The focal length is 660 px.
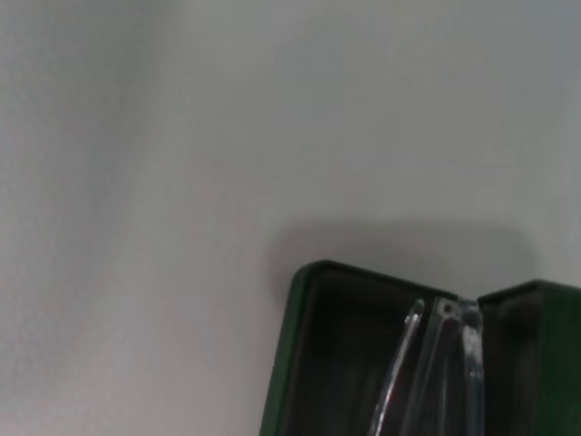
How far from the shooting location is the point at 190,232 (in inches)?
9.53

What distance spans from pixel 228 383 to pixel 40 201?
0.092 metres

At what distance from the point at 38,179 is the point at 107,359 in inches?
2.62

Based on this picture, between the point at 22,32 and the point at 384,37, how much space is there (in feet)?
0.467

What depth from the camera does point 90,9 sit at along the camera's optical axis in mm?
245

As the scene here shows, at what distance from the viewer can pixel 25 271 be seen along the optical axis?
0.729 ft

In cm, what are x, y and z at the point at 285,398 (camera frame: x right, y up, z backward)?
(-0.2, -5.9, -22.0)

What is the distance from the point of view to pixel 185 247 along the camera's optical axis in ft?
0.790

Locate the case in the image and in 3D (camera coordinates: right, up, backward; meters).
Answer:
(302,382), at (0.004, -0.055, -0.222)

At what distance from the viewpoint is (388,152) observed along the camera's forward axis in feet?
0.896

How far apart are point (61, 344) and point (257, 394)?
7.0 cm

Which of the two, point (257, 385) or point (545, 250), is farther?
point (545, 250)

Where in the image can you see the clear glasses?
(437, 382)

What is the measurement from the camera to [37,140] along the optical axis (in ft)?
0.757

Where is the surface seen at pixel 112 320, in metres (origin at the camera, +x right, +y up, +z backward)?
(-0.061, -0.035, -0.228)

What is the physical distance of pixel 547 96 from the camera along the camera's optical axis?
0.301 metres

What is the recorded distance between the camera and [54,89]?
23.6cm
